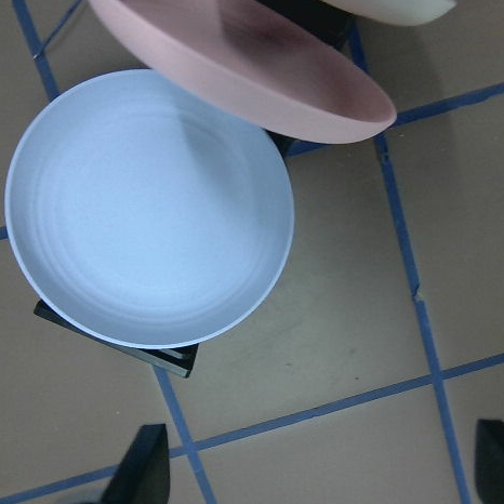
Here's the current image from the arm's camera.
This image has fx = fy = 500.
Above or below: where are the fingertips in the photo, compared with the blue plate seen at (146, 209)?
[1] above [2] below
2

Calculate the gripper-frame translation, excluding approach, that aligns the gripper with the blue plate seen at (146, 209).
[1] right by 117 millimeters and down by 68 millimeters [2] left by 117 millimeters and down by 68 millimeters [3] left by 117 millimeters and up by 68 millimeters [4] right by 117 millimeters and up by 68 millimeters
3

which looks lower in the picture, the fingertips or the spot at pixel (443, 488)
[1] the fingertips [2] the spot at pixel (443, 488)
2

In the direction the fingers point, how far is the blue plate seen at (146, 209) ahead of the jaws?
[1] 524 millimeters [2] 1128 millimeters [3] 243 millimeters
3

